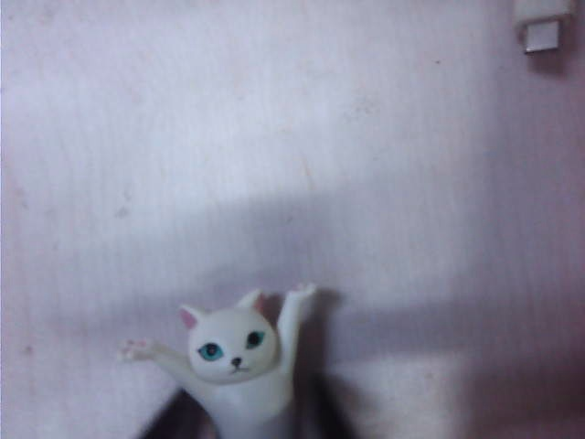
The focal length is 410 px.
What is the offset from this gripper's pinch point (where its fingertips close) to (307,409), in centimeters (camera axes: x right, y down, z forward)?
(1.1, 1.0, 0.8)

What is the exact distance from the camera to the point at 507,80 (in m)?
0.106

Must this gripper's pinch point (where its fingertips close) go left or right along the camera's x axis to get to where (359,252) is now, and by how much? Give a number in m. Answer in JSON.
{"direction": "right", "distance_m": 0.025}

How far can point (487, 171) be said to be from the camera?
0.348ft

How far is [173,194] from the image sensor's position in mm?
103

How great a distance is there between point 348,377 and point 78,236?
7.5 cm

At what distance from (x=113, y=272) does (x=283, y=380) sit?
49 millimetres

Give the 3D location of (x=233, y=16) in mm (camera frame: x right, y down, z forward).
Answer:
(-16, -50, 104)

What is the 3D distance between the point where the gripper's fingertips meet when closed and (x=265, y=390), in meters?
0.008

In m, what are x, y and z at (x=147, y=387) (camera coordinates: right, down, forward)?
(-0.037, 0.042, 0.103)

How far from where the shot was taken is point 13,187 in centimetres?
10.1

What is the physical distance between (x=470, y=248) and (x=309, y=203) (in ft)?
0.139

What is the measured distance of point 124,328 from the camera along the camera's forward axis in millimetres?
103

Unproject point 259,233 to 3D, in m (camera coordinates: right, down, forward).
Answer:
(-0.010, 0.004, 0.104)

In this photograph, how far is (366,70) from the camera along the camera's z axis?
0.344 feet

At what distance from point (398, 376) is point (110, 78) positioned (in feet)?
0.338

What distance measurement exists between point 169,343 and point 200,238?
27 millimetres

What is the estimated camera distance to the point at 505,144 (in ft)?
0.348

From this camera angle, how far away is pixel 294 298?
0.096 metres

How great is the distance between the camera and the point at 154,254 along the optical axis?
4.05 inches

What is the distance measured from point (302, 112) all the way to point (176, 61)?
0.033 metres
